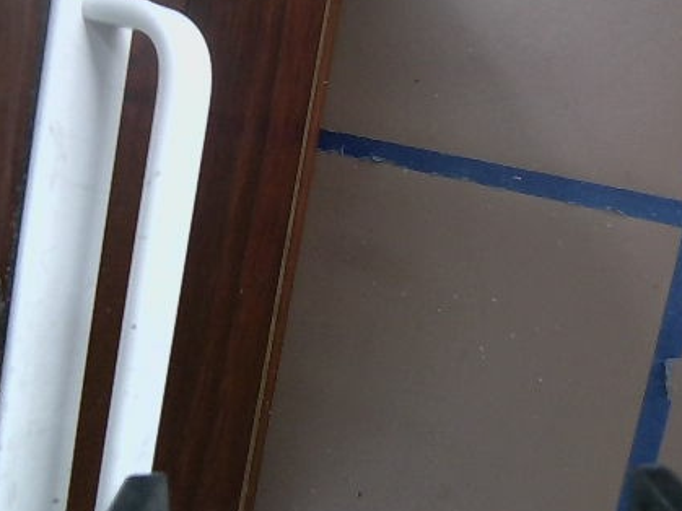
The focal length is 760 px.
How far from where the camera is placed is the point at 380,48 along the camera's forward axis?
32.5 centimetres

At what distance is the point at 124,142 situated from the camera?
211mm

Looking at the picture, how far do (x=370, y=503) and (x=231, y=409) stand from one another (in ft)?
0.253

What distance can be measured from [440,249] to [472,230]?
16 millimetres

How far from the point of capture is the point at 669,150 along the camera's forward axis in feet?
0.937

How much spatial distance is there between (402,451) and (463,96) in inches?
6.09

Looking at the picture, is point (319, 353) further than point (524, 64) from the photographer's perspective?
Yes

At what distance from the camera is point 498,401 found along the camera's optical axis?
317 mm

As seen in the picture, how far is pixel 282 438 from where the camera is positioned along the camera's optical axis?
35.6 cm

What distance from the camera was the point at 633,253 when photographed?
293 millimetres

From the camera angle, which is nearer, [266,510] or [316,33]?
[316,33]

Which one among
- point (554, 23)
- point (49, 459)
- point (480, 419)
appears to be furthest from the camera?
point (480, 419)

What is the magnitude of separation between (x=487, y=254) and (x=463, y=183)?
0.103ft

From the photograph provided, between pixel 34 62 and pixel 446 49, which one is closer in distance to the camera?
pixel 34 62

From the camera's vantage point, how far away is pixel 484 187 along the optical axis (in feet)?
1.026

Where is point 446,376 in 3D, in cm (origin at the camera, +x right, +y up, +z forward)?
(4.5, -5.1, 32.4)

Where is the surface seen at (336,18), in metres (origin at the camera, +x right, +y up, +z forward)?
(-0.002, 0.104, 0.328)

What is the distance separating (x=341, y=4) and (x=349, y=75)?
0.105 ft

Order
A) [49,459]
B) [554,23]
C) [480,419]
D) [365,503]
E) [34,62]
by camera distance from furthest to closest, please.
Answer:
[365,503] > [480,419] > [554,23] > [49,459] > [34,62]

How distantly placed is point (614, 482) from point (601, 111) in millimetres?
146

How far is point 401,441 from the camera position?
334 mm

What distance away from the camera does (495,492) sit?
32.0 centimetres

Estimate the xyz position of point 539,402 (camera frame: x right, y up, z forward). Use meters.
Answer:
(0.080, -0.060, 0.311)
